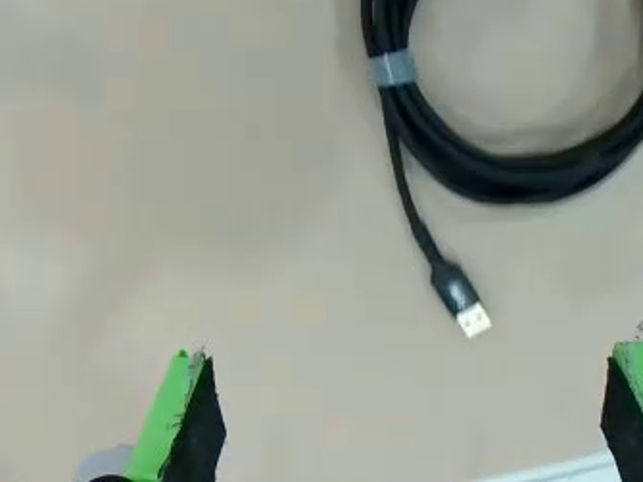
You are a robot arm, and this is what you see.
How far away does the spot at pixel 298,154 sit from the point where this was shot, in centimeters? 28.0 centimeters or so.
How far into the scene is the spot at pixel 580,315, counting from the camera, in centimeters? Its depth is about 31.7 centimeters.
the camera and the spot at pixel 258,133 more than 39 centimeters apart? nope
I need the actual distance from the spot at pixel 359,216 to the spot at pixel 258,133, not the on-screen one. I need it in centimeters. Approximately 5.5 centimeters.
